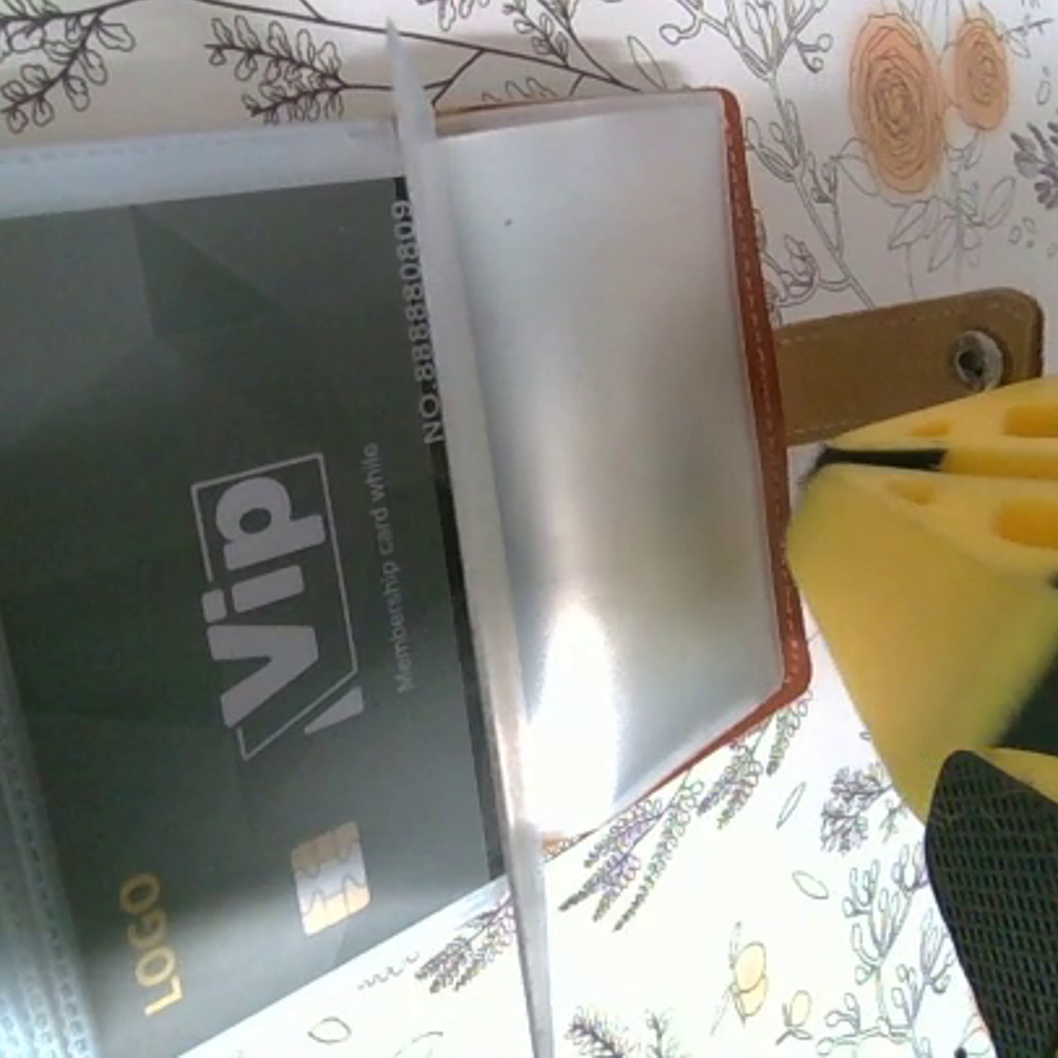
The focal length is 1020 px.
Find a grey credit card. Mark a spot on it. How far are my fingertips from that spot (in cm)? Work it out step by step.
Where the fingertips would meet: at (439, 805), depth ≈ 9.4 cm
Grey credit card: at (194, 394), depth ≈ 9.9 cm
Forward = object depth - fingertip depth = 9.9 - 9.4 = 0.5 cm
Right of the fingertips ≈ -2.4 cm
Down from the fingertips ≈ -3.8 cm
Total distance = sqrt(forward^2 + right^2 + down^2) = sqrt(0.5^2 + (-2.4)^2 + (-3.8)^2) = 4.5 cm
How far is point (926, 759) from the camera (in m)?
0.113
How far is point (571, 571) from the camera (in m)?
0.134
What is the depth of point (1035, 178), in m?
0.256
